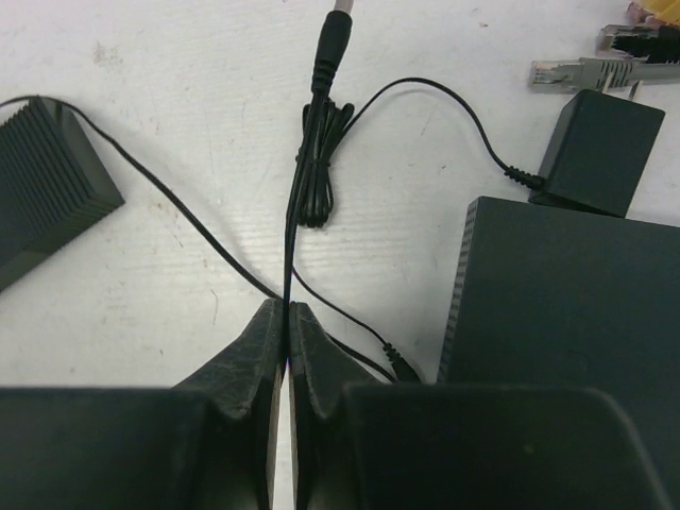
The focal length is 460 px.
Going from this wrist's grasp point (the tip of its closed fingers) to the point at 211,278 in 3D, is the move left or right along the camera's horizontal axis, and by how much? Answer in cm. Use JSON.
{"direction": "left", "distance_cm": 5.0}

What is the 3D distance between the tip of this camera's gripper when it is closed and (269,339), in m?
0.044

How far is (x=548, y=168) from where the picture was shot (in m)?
0.215

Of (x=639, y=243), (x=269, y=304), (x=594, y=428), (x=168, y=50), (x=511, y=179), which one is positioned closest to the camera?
(x=594, y=428)

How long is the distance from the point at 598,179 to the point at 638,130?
0.084 ft

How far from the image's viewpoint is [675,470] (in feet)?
0.640

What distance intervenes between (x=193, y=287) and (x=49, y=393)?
21.6 centimetres

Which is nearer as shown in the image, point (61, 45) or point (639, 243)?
point (639, 243)

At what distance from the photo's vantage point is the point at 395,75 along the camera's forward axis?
0.239m

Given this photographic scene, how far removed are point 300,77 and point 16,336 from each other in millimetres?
216

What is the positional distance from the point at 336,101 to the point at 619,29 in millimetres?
135

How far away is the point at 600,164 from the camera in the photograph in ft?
0.675

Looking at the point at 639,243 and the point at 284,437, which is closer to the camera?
the point at 639,243

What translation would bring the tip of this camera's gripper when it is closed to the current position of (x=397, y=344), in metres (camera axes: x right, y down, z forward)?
(0.046, 0.026, 0.082)

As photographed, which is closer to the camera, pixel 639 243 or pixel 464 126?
pixel 639 243

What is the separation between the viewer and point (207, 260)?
0.787 ft

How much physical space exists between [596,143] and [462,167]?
5.6cm

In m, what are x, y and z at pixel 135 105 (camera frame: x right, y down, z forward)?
(-0.115, -0.084, 0.249)

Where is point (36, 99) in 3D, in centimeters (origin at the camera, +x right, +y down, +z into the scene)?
(-15.9, -8.2, 22.5)

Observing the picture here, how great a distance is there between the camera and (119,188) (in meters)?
0.246

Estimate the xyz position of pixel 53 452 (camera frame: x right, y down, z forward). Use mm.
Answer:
(-19, 13, 29)

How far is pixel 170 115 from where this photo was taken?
24.7 centimetres

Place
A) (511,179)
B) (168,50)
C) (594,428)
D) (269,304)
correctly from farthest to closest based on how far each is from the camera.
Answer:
(168,50) > (511,179) > (269,304) > (594,428)

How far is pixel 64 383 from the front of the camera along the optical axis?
0.242 meters

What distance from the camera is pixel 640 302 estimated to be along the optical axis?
0.656 feet

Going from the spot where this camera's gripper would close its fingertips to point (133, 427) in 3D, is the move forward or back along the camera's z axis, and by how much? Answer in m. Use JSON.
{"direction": "back", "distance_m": 0.118}

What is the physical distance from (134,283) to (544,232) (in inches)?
8.02
